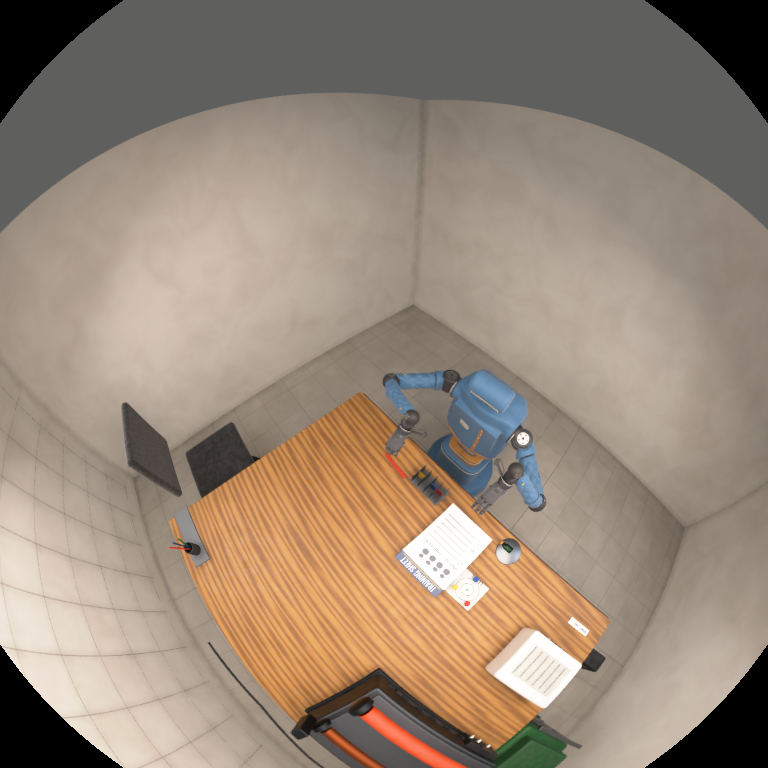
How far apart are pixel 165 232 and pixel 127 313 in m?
0.637

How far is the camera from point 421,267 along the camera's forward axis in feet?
10.380

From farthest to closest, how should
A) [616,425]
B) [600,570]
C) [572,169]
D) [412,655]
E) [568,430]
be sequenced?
1. [568,430]
2. [616,425]
3. [600,570]
4. [572,169]
5. [412,655]

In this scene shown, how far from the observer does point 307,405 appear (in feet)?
8.750

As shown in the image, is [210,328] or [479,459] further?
[210,328]

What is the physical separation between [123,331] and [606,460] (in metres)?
4.444

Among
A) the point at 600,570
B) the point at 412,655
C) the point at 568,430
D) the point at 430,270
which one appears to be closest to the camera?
the point at 412,655

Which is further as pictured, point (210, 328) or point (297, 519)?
point (210, 328)

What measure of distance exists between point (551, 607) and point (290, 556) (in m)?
1.424

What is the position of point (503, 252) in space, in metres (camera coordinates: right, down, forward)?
(1.098, -1.208, 2.213)

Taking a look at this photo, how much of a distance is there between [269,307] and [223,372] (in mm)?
746

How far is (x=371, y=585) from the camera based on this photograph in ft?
3.678

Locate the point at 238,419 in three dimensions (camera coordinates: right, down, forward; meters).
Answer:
(-1.472, 0.359, 2.554)

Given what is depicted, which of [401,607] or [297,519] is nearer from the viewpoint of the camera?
[401,607]

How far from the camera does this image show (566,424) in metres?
2.475

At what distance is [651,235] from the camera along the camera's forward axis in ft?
3.549

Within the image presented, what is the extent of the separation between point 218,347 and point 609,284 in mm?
3257

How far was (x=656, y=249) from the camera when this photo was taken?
1.103m

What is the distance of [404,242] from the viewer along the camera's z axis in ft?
9.344

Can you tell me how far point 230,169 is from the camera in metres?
1.287

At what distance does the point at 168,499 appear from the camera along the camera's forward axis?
1.961m

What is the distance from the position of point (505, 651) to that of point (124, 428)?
89.85 inches

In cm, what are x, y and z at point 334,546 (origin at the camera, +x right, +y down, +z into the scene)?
(-25.3, 82.9, 124.7)
